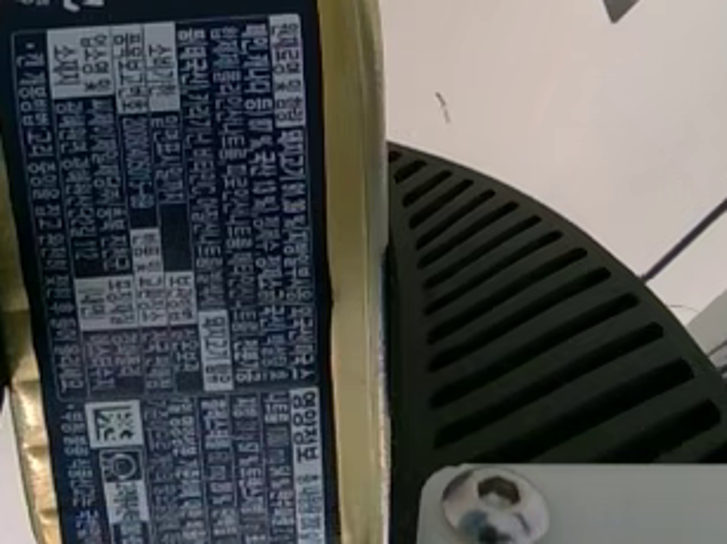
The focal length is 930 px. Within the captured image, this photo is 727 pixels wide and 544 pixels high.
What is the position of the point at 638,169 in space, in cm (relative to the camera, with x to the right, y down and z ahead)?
(14.8, -5.7, 51.6)

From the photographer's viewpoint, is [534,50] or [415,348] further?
[534,50]

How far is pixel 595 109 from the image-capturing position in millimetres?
414

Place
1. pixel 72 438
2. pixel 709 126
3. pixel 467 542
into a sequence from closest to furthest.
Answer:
pixel 467 542 → pixel 72 438 → pixel 709 126

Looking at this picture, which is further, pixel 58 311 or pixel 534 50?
pixel 534 50

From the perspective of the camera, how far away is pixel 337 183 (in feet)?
0.362

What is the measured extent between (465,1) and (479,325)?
0.206m

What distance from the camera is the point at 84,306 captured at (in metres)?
0.113

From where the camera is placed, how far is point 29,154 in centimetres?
10.5

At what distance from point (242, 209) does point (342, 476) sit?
0.129 feet

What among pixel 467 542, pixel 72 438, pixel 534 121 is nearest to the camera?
pixel 467 542

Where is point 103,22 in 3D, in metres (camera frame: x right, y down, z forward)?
(-0.030, -0.028, 0.101)

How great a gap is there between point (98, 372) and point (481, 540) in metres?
0.063

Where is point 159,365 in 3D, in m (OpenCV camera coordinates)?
(-0.026, 0.012, 0.117)

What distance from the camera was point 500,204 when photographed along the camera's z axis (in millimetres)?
115

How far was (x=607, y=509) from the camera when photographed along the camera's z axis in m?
0.071

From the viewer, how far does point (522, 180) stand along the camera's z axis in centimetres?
42.1

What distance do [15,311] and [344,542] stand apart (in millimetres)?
54

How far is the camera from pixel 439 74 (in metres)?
0.306

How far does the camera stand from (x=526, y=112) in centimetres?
37.1

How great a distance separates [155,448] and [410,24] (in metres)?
0.185

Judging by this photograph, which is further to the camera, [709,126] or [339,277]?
[709,126]

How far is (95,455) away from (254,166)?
0.044 metres
